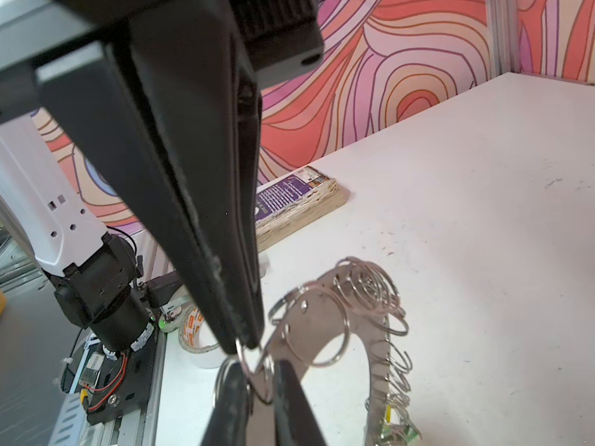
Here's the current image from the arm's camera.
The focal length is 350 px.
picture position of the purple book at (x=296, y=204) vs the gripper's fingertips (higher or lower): higher
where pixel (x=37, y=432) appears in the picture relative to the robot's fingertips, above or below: below
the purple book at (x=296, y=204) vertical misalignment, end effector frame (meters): 0.177 down
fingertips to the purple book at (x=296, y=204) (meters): 0.437
